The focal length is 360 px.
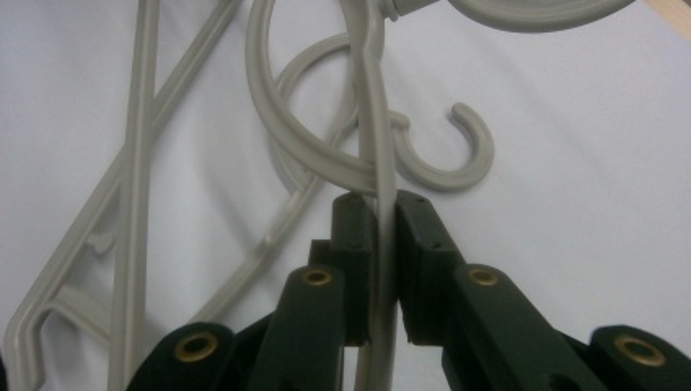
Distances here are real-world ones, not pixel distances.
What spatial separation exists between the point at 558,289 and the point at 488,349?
0.17m

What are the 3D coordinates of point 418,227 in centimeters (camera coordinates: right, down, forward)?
(1.6, 0.7, 7.8)

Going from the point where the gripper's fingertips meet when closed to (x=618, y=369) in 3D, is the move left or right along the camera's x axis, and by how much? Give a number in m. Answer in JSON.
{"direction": "right", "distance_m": 0.029}

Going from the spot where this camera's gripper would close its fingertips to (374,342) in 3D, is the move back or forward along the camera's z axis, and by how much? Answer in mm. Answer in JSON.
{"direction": "back", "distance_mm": 29}

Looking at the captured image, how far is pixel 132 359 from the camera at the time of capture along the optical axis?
14.0 cm

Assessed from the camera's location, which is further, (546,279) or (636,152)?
(636,152)

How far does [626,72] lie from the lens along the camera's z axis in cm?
27.2

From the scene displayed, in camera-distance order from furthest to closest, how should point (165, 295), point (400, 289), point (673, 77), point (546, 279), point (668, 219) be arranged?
point (673, 77) → point (668, 219) → point (546, 279) → point (165, 295) → point (400, 289)

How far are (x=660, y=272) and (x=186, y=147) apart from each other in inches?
10.99

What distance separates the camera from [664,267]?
207 millimetres

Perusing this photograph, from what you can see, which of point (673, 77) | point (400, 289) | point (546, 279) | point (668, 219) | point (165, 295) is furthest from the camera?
point (673, 77)

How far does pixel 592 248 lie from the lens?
0.671 feet

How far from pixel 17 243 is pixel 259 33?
15.0 centimetres

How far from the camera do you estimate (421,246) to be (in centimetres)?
7.1

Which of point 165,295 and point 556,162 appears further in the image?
point 556,162

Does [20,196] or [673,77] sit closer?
[20,196]

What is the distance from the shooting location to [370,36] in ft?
0.32

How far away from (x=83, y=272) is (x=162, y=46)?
137 millimetres

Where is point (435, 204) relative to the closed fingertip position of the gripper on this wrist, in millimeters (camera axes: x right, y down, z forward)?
(42, -2, 88)

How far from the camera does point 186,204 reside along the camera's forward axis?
178 millimetres

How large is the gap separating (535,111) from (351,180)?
205mm

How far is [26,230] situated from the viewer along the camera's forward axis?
16.1 cm

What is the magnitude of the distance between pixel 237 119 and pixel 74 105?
0.09 metres

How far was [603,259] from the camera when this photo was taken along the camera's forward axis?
203mm

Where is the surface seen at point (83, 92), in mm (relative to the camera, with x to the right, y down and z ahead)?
(-144, -57, 193)

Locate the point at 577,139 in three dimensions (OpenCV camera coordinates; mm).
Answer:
(156, -38, 237)

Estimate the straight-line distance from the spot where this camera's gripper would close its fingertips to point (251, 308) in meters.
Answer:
0.09
